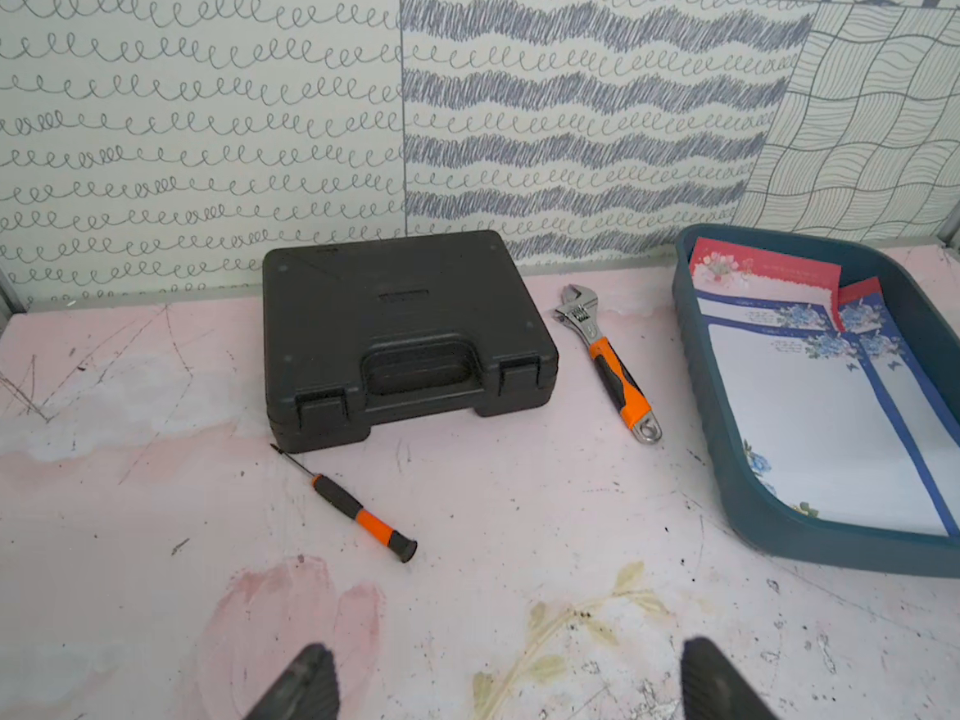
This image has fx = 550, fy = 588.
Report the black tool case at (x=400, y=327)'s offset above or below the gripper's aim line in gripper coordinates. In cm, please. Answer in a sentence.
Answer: For the arm to point straight at the black tool case at (x=400, y=327), its up/down shift in the gripper's own frame is 9 cm down.
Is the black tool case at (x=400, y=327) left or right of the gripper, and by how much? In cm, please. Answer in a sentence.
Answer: The off-center distance of the black tool case at (x=400, y=327) from the gripper centerline is 9 cm to the left.
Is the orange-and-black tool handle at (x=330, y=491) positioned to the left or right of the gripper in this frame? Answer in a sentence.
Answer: Compared with the jaws, the orange-and-black tool handle at (x=330, y=491) is off to the left.
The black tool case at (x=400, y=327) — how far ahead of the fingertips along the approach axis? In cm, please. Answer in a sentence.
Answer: The fingertips would draw level with the black tool case at (x=400, y=327) after a forward move of 35 cm.
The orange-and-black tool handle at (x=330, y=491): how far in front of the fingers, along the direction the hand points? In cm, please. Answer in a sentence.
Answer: For the fingertips to be even with the orange-and-black tool handle at (x=330, y=491), the arm must advance 26 cm.
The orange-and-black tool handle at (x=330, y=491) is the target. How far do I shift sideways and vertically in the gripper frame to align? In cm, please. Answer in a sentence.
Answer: To line the gripper up with the orange-and-black tool handle at (x=330, y=491) in its own frame, it should move 13 cm to the left and 17 cm down.
